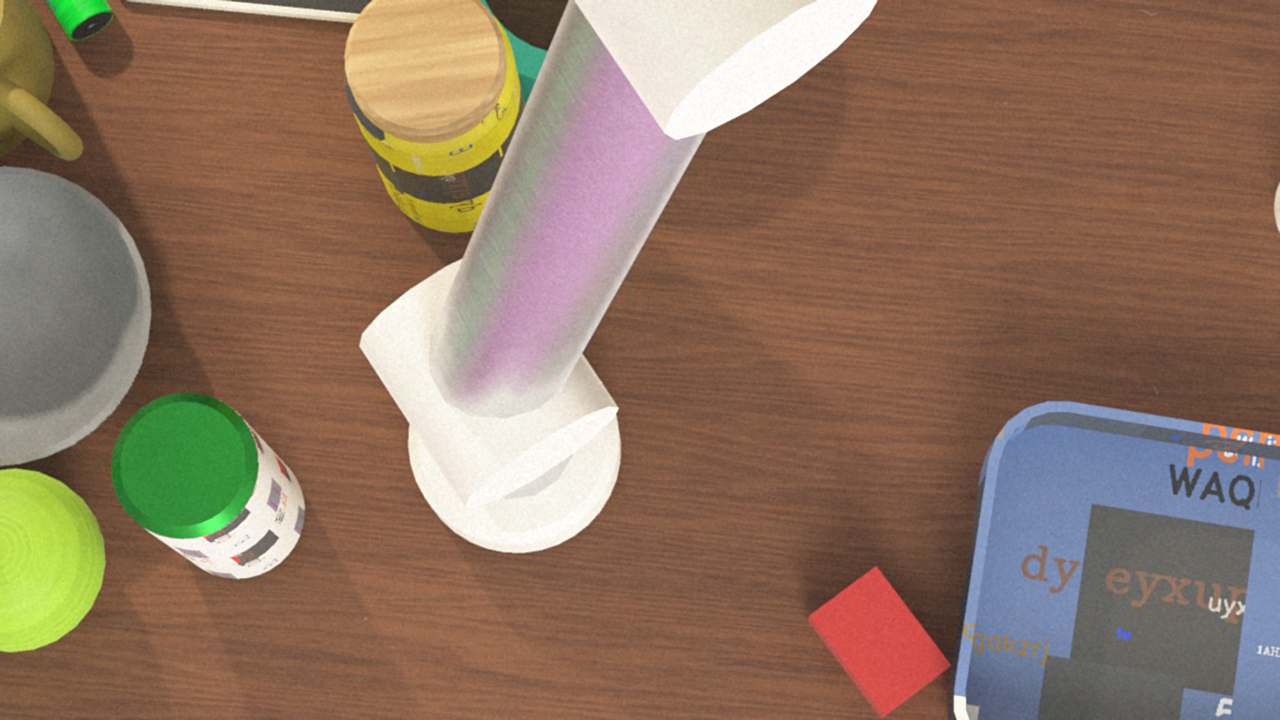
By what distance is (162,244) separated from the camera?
1222 mm

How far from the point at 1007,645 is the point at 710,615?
0.118m

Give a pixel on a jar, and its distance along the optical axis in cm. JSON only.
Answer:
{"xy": [434, 104], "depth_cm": 107.4}

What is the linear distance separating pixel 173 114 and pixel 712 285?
0.233 meters

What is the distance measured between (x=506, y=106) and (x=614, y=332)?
0.485 ft

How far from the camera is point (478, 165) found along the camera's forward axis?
1123mm

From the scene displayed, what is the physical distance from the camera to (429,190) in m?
1.146

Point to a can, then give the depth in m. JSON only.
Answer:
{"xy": [207, 485], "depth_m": 1.067}

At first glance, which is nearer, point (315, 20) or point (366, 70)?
point (366, 70)

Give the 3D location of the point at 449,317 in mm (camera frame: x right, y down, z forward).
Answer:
(-61, -14, 967)

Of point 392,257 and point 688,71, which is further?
point 392,257

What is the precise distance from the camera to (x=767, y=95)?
2.467ft

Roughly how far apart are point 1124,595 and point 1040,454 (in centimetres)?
6.5

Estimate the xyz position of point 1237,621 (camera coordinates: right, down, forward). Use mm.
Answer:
(236, 103, 1181)

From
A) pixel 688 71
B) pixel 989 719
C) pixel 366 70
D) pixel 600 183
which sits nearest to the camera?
pixel 688 71

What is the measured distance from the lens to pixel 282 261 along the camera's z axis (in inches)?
48.00

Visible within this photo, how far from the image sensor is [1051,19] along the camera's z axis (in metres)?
1.231

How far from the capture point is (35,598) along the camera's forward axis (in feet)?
3.731

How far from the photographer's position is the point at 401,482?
47.31 inches
